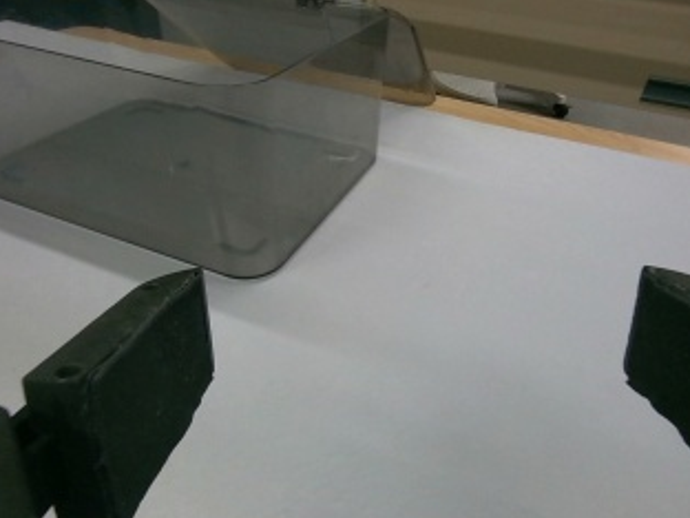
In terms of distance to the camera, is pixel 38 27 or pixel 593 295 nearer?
pixel 593 295

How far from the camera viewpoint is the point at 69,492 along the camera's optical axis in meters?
0.07

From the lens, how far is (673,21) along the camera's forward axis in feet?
3.47

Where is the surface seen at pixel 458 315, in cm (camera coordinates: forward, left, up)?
(22.5, -5.4, -2.7)

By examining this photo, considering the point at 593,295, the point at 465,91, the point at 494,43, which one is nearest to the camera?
the point at 593,295

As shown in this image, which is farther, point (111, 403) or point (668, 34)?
point (668, 34)

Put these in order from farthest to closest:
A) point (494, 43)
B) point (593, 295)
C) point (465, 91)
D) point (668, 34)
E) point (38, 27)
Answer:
point (465, 91), point (494, 43), point (668, 34), point (38, 27), point (593, 295)

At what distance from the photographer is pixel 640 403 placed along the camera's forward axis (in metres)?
0.19

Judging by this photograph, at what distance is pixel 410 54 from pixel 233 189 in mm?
211

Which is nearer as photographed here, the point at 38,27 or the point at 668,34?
the point at 38,27

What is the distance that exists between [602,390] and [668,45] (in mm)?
1255

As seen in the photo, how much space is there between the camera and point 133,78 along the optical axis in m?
0.19

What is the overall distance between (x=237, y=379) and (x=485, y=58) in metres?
1.35

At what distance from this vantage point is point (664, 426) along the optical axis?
17.9 cm

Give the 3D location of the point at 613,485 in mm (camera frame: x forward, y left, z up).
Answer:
(161, -94, -80)

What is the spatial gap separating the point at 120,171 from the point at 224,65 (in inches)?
7.12

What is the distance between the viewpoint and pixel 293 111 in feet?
0.69

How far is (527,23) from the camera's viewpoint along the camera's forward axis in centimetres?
121.3

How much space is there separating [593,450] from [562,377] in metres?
0.03

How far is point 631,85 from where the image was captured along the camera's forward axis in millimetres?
1184

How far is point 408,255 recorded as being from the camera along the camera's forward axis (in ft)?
0.85

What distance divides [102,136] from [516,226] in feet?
0.73

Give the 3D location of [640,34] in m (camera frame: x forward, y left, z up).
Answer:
(1.105, -0.713, 0.542)
